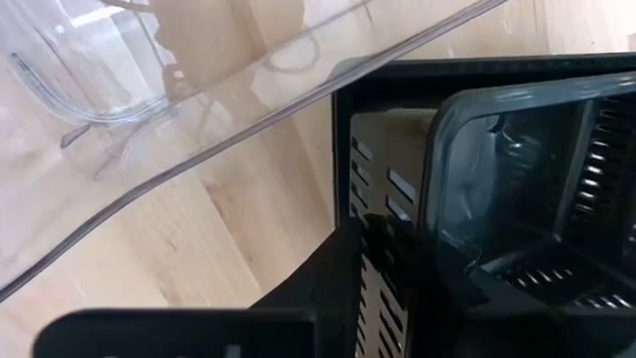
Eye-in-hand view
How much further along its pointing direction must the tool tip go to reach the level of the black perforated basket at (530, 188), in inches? 4in.
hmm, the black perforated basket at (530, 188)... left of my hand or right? Right.
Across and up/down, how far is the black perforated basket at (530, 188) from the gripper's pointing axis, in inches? Right: 4in; down: 1in.
